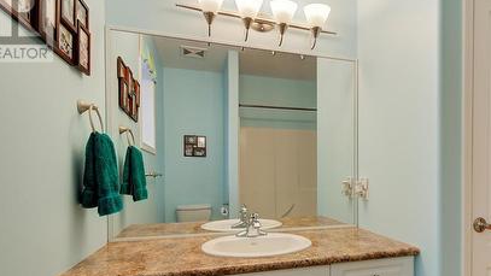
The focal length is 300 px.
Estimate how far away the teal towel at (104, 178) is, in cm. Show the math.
Endpoints: (92, 132), (104, 216)
Actual size ≈ 30.6 cm
Size in the image = √((104 - 92)² + (216 - 132)²) = 85 px
Distance from the camera = focal length × actual size / size in the image = 300 × 30.6 / 85 = 108.0 cm
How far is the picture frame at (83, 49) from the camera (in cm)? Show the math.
Endpoints: (83, 25), (82, 73)
Actual size ≈ 17.9 cm
Size in the image = √((83 - 82)² + (73 - 25)²) = 48 px
Distance from the camera = focal length × actual size / size in the image = 300 × 17.9 / 48 = 111.9 cm
